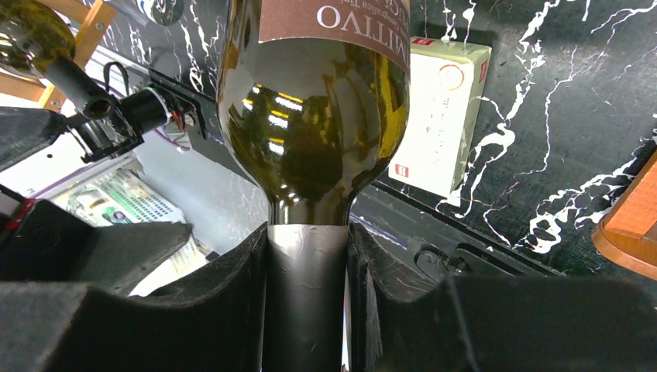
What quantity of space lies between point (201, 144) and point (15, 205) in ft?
1.312

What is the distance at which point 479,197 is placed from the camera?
0.966ft

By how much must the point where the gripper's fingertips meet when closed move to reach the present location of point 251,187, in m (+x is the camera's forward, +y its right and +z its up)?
(0.399, -0.119, 0.021)

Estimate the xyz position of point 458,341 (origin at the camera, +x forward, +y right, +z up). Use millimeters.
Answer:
(36, 14, -17)

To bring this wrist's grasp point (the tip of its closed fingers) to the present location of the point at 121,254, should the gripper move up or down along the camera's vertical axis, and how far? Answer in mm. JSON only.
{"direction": "down", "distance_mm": 22}

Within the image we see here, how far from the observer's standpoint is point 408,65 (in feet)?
0.393

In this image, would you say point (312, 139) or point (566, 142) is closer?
point (312, 139)

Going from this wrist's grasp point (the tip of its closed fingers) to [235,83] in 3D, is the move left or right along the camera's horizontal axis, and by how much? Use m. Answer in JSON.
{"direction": "left", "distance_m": 0.022}

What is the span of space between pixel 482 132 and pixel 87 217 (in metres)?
0.876

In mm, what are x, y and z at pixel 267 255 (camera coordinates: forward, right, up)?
(118, -22, -23)

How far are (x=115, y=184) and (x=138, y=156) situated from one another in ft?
0.323

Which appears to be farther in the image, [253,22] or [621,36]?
[621,36]

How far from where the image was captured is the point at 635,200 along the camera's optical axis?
19.9 centimetres

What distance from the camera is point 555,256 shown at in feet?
0.920

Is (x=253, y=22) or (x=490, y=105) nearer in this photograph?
(x=253, y=22)

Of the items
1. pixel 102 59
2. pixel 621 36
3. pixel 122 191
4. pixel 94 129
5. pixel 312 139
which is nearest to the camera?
pixel 312 139

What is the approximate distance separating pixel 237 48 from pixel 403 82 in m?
0.056

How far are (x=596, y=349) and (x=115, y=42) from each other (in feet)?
2.274

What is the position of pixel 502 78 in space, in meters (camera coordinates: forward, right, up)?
(0.229, 0.119, 0.076)

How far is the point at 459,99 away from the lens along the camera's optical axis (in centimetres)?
22.0

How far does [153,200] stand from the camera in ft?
2.757

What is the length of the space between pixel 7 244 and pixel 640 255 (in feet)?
1.185

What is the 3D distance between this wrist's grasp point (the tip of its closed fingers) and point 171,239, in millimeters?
102

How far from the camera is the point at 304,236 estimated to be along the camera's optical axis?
0.363 ft

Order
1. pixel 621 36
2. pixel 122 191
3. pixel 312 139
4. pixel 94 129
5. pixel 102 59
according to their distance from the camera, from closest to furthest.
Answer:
1. pixel 312 139
2. pixel 621 36
3. pixel 94 129
4. pixel 102 59
5. pixel 122 191

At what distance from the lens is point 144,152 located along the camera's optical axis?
776mm

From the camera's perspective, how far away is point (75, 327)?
0.110 feet
